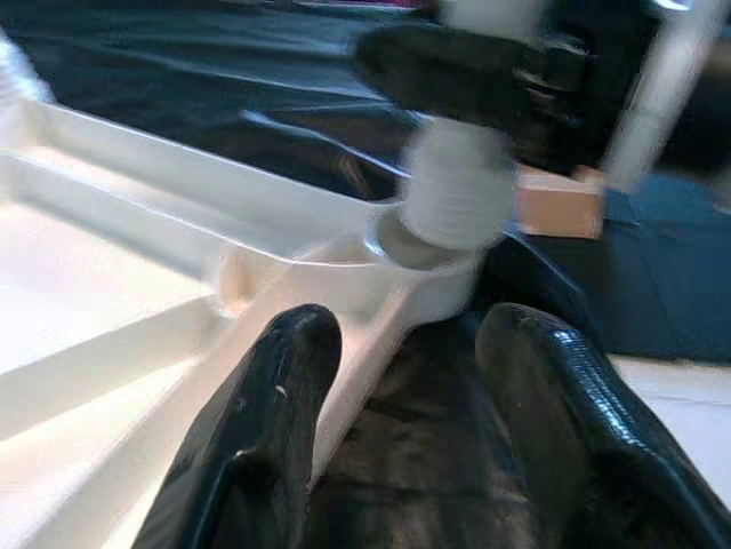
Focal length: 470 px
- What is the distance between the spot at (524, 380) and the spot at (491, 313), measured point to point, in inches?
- 0.8 inches
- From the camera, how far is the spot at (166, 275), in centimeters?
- 22.6 centimeters
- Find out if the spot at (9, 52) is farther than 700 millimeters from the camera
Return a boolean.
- false
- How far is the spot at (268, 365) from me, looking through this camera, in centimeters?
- 7.1 centimeters
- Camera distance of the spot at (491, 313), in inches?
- 3.9 inches
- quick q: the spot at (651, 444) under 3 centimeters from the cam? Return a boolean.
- false
